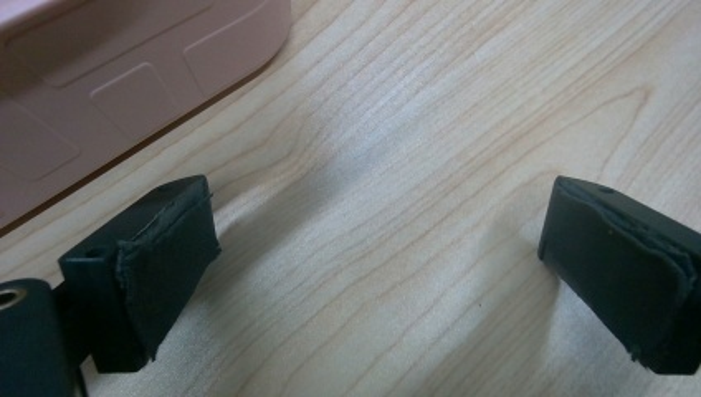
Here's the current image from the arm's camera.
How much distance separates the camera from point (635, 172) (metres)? 0.106 metres
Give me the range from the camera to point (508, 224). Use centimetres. 9.9 centimetres
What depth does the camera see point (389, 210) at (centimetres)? 10.1 centimetres
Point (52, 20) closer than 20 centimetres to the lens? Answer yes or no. Yes
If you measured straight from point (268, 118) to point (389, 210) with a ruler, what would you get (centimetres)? 4.8 centimetres
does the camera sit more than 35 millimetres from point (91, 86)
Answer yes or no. Yes
